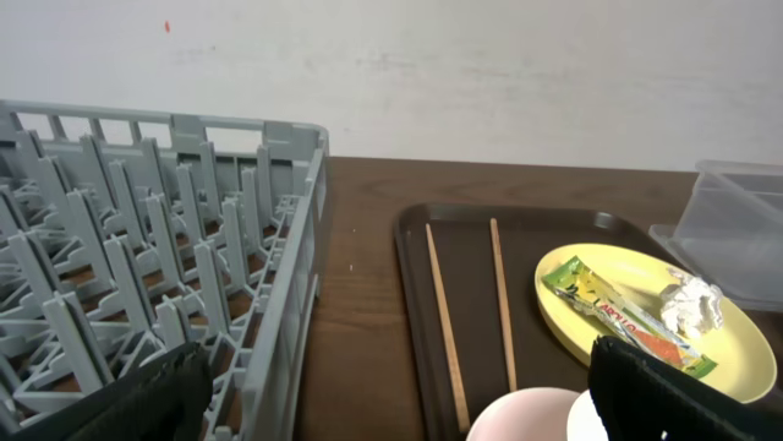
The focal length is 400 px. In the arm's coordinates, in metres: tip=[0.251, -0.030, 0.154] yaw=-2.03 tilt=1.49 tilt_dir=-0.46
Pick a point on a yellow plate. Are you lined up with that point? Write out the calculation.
Yellow plate: pixel (735, 344)
Where the gripper would land if lowered vertically: below the image
Error right in the image ≈ 0.304 m
Error up in the image ≈ 0.166 m
Image right, in the arm's axes = (cos(yaw), sin(yaw)) = (cos(-2.03), sin(-2.03)) = (-0.443, -0.896)
Image up, in the arm's axes = (-sin(yaw), cos(yaw)) = (0.896, -0.443)
Move = error right * image right + error up * image up = 0.304 * (-0.443, -0.896) + 0.166 * (0.896, -0.443) = (0.014, -0.346) m
Goal = tip + move = (0.251, -0.030) + (0.014, -0.346) = (0.265, -0.376) m
Length of the move = sqrt(0.014^2 + (-0.346)^2) = 0.346 m
Lined up (within 0.02 m)? 0.346 >= 0.02, so no
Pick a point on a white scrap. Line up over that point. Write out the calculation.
White scrap: pixel (691, 314)
Where the gripper would land if lowered vertically: below the image
Error right in the image ≈ 0.266 m
Error up in the image ≈ 0.179 m
Image right, in the arm's axes = (cos(yaw), sin(yaw)) = (cos(-2.03), sin(-2.03)) = (-0.443, -0.896)
Image up, in the arm's axes = (-sin(yaw), cos(yaw)) = (0.896, -0.443)
Move = error right * image right + error up * image up = 0.266 * (-0.443, -0.896) + 0.179 * (0.896, -0.443) = (0.043, -0.318) m
Goal = tip + move = (0.251, -0.030) + (0.043, -0.318) = (0.294, -0.348) m
Length of the move = sqrt(0.043^2 + (-0.318)^2) = 0.321 m
Lined up already (within 0.02 m)? 0.321 >= 0.02, so no
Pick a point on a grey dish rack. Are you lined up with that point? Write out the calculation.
Grey dish rack: pixel (164, 240)
Where the gripper would land if lowered vertically: below the image
Error right in the image ≈ -0.162 m
Error up in the image ≈ 0.182 m
Image right, in the arm's axes = (cos(yaw), sin(yaw)) = (cos(-2.03), sin(-2.03)) = (-0.443, -0.896)
Image up, in the arm's axes = (-sin(yaw), cos(yaw)) = (0.896, -0.443)
Move = error right * image right + error up * image up = -0.162 * (-0.443, -0.896) + 0.182 * (0.896, -0.443) = (0.235, 0.065) m
Goal = tip + move = (0.251, -0.030) + (0.235, 0.065) = (0.486, 0.035) m
Length of the move = sqrt(0.235^2 + 0.065^2) = 0.244 m
Lined up (within 0.02 m)? 0.244 >= 0.02, so no
